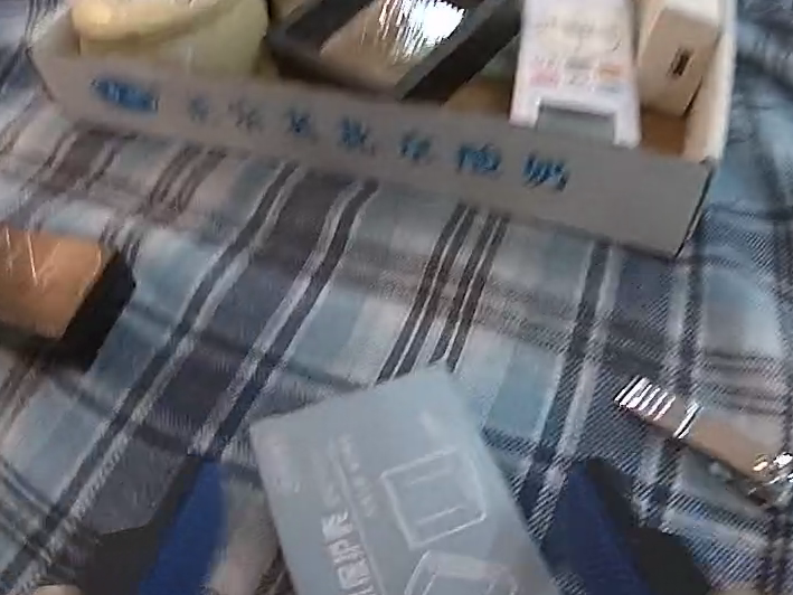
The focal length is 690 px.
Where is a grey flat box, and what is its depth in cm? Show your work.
Pixel: (407, 540)
Edge pixels: (289, 574), (515, 497)
Span in pixels = √((515 - 289)² + (574 - 497)²) = 239 px
Actual span ≈ 4.6 cm
Distance = focal length × actual span / span in pixels = 690 × 4.6 / 239 = 13.3 cm
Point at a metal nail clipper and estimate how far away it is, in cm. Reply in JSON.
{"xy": [709, 440], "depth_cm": 14.8}
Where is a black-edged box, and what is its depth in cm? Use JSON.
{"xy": [32, 289], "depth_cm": 17.8}
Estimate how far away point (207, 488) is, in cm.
11.0
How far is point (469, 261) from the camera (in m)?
0.19
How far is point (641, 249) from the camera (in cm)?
19.0
